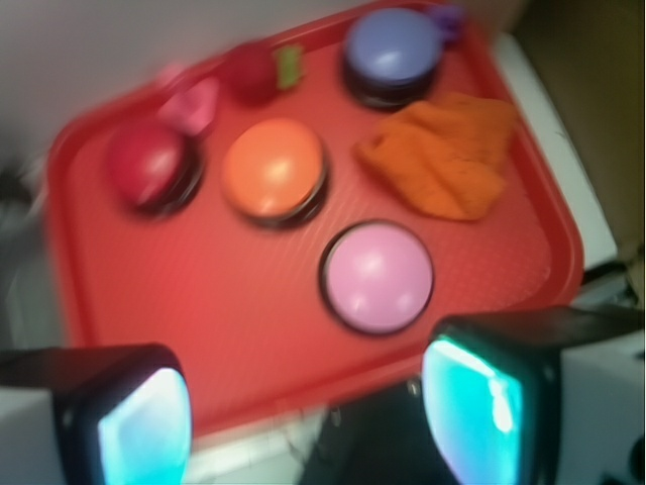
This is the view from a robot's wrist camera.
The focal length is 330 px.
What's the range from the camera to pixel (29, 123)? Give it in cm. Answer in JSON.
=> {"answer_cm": 29.2}
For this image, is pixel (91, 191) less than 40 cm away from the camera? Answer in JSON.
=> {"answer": true}
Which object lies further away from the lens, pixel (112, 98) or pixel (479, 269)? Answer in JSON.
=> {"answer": "pixel (112, 98)"}
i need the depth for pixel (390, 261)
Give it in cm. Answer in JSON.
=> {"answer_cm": 23.8}
